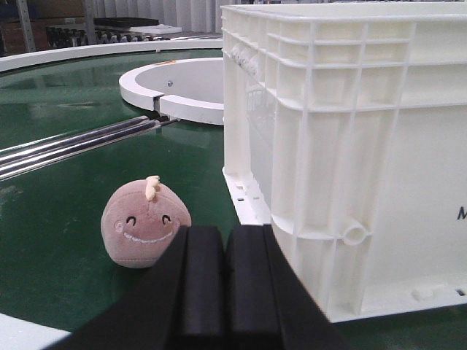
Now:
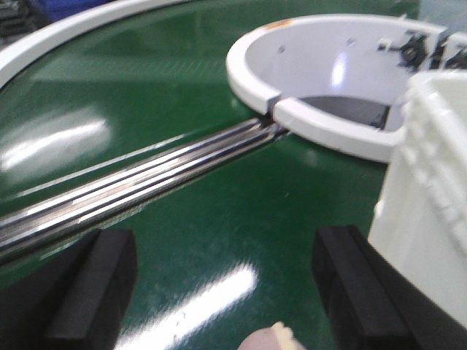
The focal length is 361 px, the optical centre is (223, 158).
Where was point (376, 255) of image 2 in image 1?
on the gripper
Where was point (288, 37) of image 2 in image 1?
[175, 73]
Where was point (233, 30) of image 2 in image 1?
hidden
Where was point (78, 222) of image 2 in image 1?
out of view
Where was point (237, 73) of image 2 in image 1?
[127, 86]
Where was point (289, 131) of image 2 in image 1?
[173, 120]
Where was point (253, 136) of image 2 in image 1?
[142, 124]
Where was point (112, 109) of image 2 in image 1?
[6, 117]
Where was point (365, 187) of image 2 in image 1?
hidden
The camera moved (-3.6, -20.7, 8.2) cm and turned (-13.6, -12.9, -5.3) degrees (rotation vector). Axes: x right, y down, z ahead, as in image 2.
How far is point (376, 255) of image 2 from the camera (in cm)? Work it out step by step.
Match in image 1: it moves with the camera, so can't triangulate
Depth by eye ≈ 10.0 cm
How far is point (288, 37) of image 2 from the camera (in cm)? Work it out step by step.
Match in image 1: (175, 73)
Lens distortion: small
Corrected for the turn = (175, 73) rotated by (13.6, 12.9, 5.3) degrees = (269, -25)
Disparity in y = -25 − 37 = -62 px
Pixels from centre = -25 − 158 = -183 px
Depth = (focal length × move down − pixels from centre × move ahead) ÷ disparity = (361 × (-20.7) − (-183) × 8.2) ÷ (-62) = (-7472.7 − (-1500.6)) ÷ (-62) = -5972.1 ÷ (-62) = 96.3 cm
